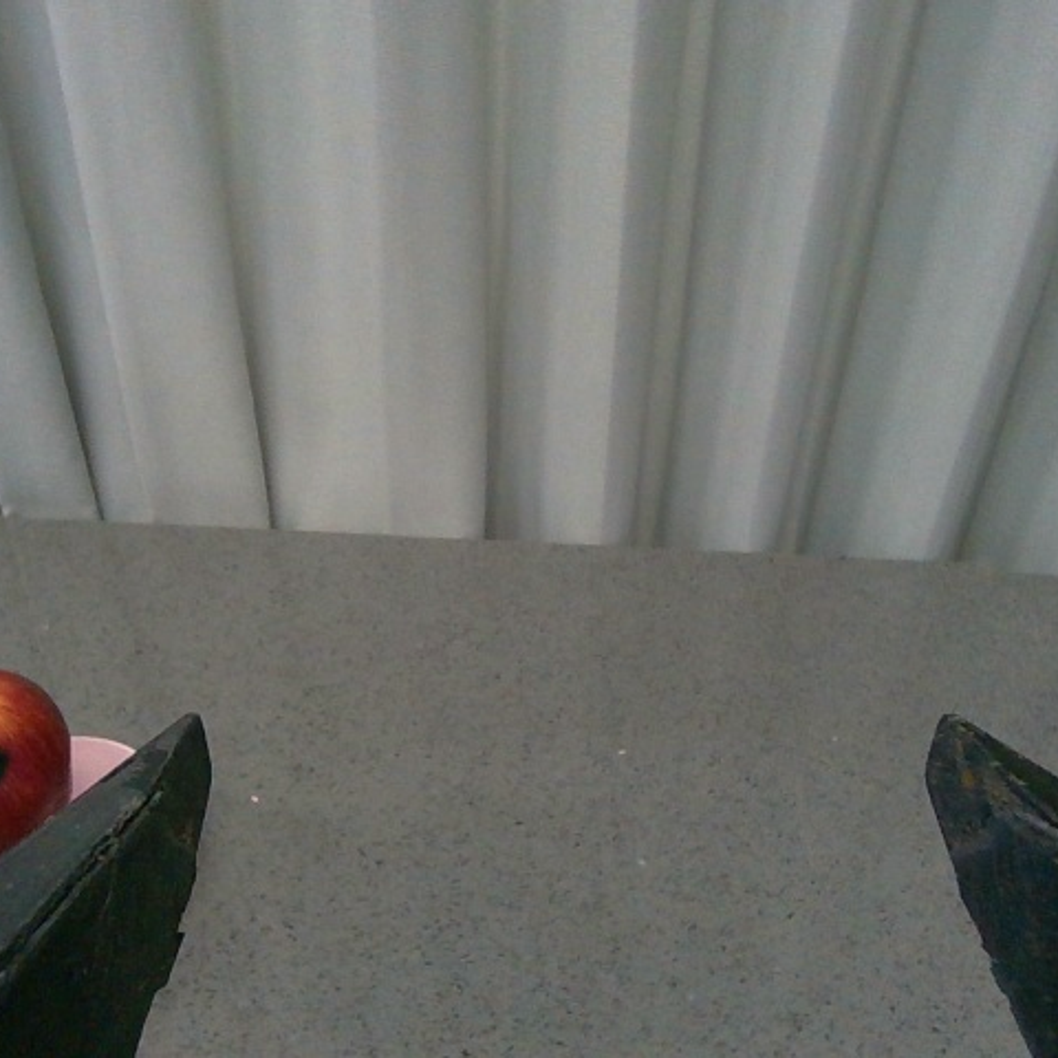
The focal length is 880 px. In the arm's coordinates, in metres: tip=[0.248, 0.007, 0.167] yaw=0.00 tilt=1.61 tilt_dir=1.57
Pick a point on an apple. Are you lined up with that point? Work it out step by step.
Apple: pixel (1, 710)
Spot straight below the gripper: below the picture
Offset right in the picture ≈ -0.202 m
Offset up in the picture ≈ 0.196 m
Picture right, in the arm's axes = (cos(yaw), sin(yaw)) = (cos(0.00), sin(0.00)) = (1.000, 0.000)
Picture up, in the arm's axes = (-sin(yaw), cos(yaw)) = (0.000, 1.000)
Move = offset right * picture right + offset up * picture up = -0.202 * (1.000, 0.000) + 0.196 * (0.000, 1.000) = (-0.202, 0.196) m
Goal = tip + move = (0.248, 0.007) + (-0.202, 0.196) = (0.046, 0.203) m
Distance to move = sqrt((-0.202)^2 + 0.196^2) = 0.281 m
Lined up (within 0.02 m)? 0.281 >= 0.02, so no
